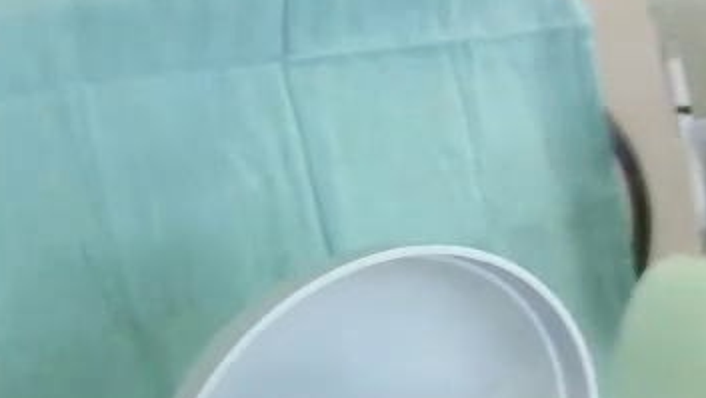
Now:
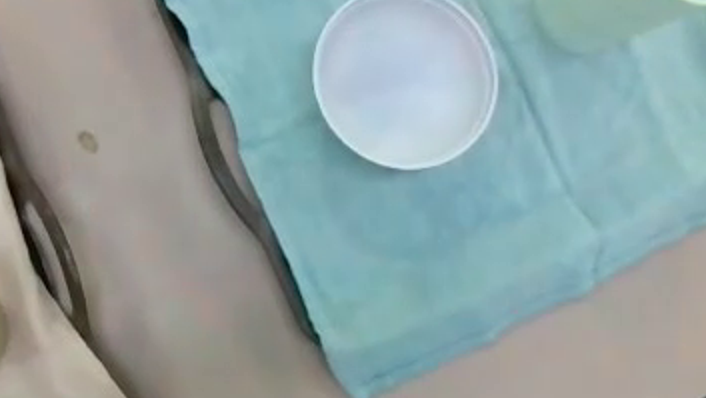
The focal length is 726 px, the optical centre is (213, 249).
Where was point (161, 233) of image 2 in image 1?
out of view
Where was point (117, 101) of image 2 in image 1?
out of view
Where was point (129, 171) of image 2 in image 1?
out of view
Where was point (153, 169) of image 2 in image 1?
out of view
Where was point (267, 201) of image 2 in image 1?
out of view
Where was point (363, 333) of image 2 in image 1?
out of view
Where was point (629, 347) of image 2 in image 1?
out of view
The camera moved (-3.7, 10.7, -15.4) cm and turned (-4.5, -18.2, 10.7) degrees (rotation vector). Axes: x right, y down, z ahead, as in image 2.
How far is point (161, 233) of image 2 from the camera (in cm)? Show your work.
In image 1: out of view, so can't triangulate
Depth ≈ 48.1 cm
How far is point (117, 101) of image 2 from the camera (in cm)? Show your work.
In image 1: out of view, so can't triangulate
Depth ≈ 48.1 cm
